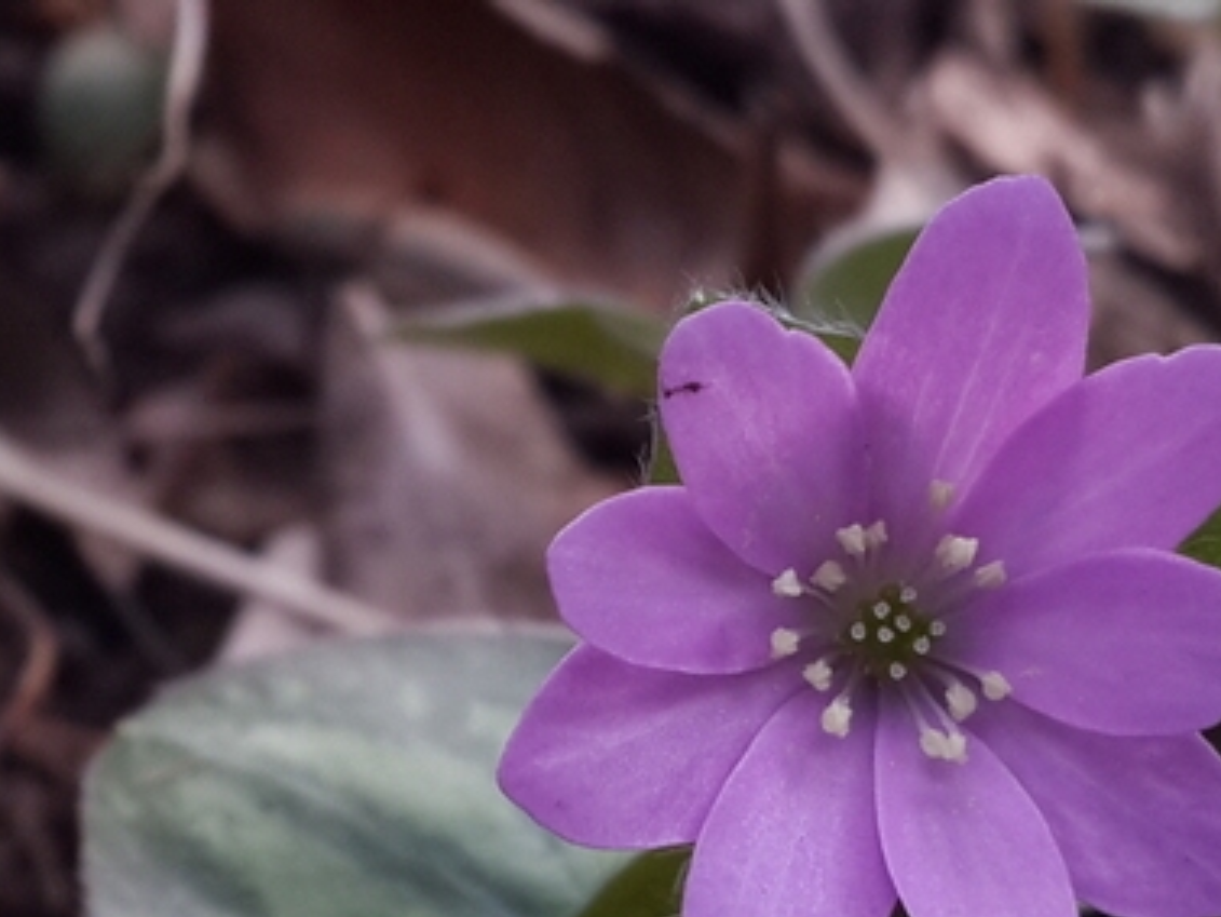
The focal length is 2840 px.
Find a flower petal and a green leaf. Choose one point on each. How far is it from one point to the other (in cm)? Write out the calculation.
Flower petal: pixel (969, 341), depth ≈ 8.3 cm
Green leaf: pixel (331, 837), depth ≈ 10.2 cm
Difference across the image ≈ 2.7 cm
Depth difference = 10.2 - 8.3 = 1.9 cm
Straight-line distance = √(difference across the image² + depth difference²) = √(2.7² + 1.9²) = 3.3 cm
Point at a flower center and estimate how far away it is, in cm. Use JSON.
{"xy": [892, 630], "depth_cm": 9.0}
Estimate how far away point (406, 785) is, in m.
0.104
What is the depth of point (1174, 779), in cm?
8.4
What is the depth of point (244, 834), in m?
0.101
